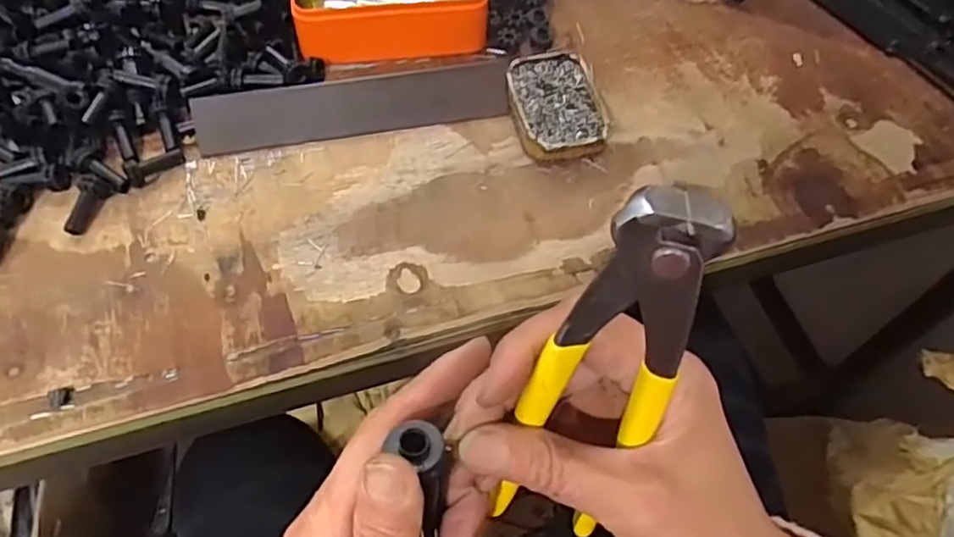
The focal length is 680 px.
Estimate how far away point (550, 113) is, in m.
0.477
